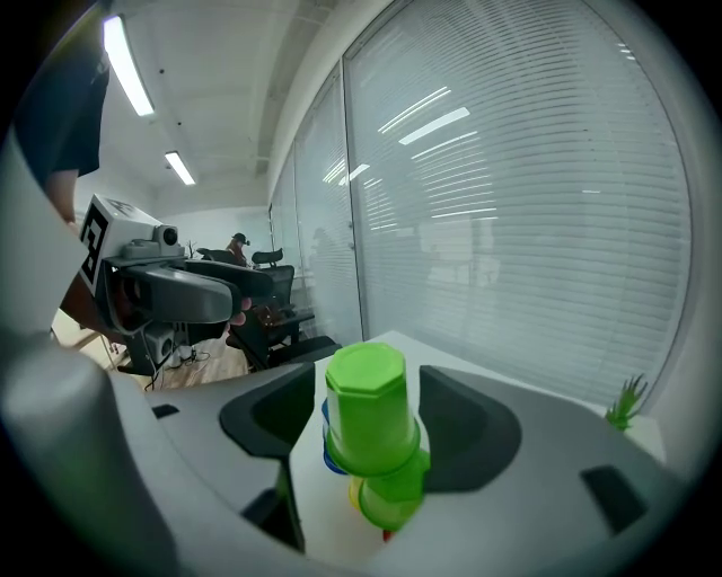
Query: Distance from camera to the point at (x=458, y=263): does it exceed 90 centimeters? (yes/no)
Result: No
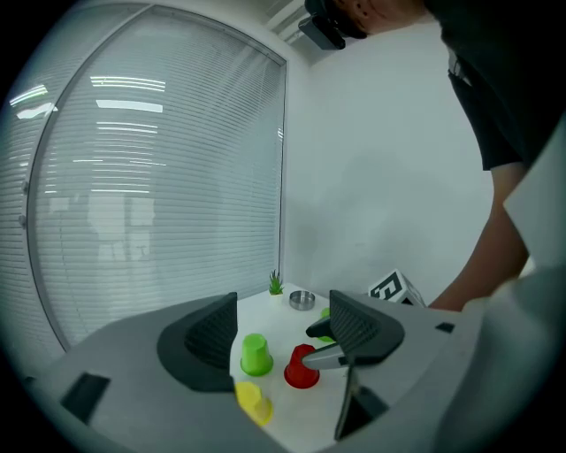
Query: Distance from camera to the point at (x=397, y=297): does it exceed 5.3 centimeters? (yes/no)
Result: Yes
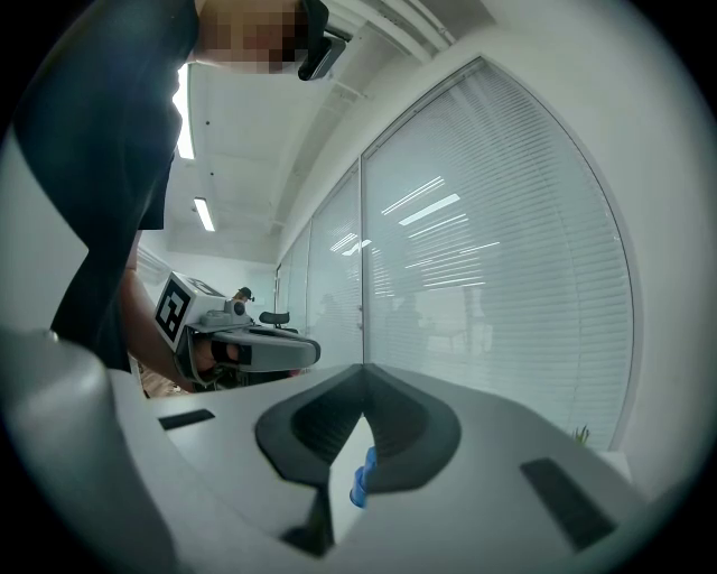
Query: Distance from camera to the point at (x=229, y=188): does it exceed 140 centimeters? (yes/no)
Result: Yes
